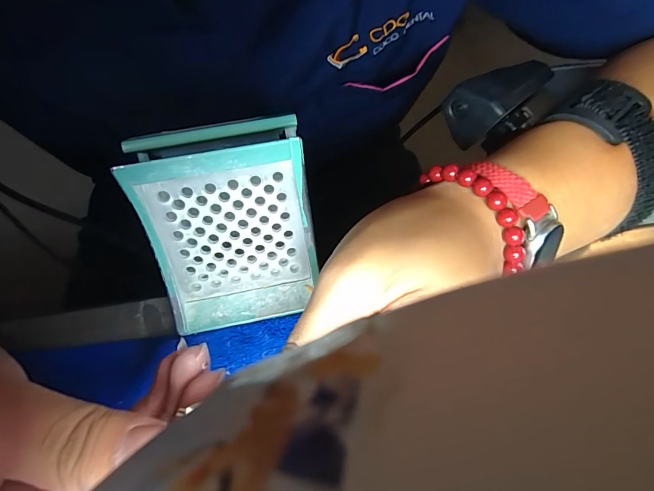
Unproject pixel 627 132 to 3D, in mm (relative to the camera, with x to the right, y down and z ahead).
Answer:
(137, -51, 178)

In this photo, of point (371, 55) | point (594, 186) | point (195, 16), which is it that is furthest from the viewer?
point (371, 55)

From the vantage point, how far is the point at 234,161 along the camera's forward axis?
0.16 metres

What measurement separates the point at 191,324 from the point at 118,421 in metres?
0.09

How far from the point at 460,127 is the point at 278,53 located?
4.52 inches

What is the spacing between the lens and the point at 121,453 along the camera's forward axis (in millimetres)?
104

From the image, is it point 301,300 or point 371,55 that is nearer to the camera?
point 301,300

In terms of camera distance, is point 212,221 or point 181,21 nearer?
point 212,221

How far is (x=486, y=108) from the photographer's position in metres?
0.21

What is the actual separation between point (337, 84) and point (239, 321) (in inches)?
7.10

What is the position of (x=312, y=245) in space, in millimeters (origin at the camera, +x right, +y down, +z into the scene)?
(-7, 0, 191)

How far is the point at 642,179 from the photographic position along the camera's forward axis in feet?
0.59

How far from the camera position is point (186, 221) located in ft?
0.58

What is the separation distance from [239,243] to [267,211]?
0.86 inches

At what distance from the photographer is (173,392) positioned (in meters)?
0.14

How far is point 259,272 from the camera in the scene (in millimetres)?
198

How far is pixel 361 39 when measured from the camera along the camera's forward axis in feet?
0.82

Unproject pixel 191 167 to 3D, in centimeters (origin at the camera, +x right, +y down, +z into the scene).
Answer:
(-5.4, -3.1, 15.5)

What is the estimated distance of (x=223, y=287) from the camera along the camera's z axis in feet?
0.65

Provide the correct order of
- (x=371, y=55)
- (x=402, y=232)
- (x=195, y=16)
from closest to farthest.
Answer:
1. (x=402, y=232)
2. (x=195, y=16)
3. (x=371, y=55)

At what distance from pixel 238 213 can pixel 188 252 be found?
0.03 meters

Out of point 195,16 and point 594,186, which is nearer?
point 594,186

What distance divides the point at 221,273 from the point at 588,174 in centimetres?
17.5
